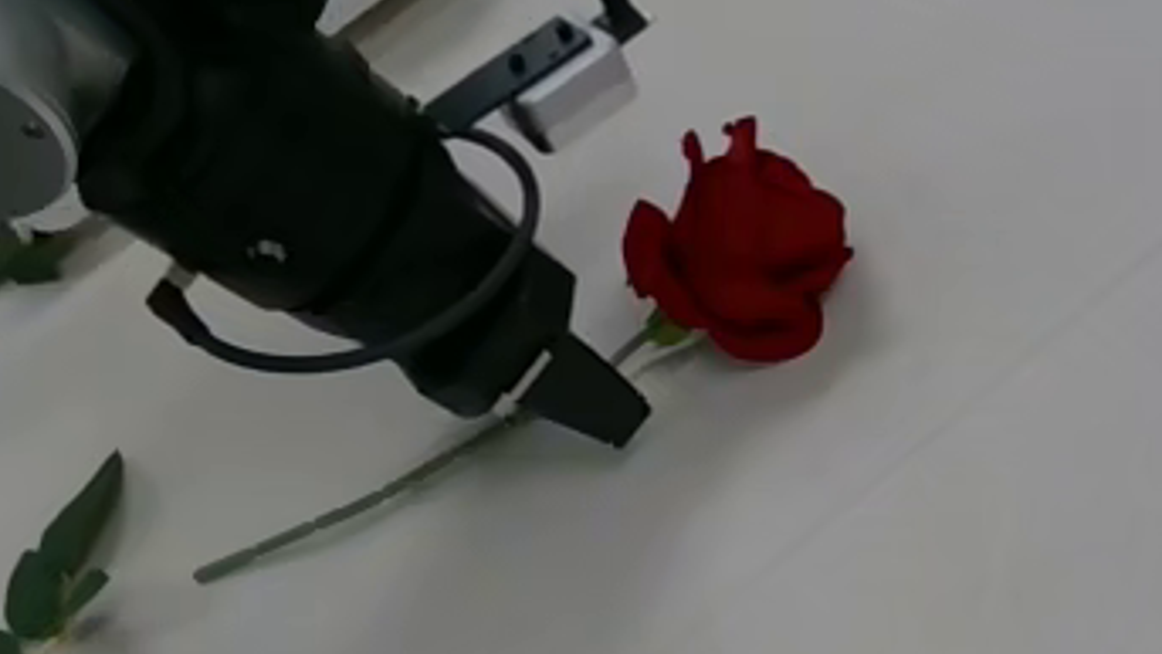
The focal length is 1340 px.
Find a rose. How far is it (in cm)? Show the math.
Position in the image: (753, 252)
Edges: (686, 331), (800, 171)
Span in the image = sqrt((800 - 686)^2 + (331 - 171)^2) = 196 px
Real span: about 7.4 cm
Distance = focal length * real span / span in the image = 1340 * 7.4 / 196 = 50.6 cm
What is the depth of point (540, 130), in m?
0.454
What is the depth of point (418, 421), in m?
0.576
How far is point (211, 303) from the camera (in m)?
0.691
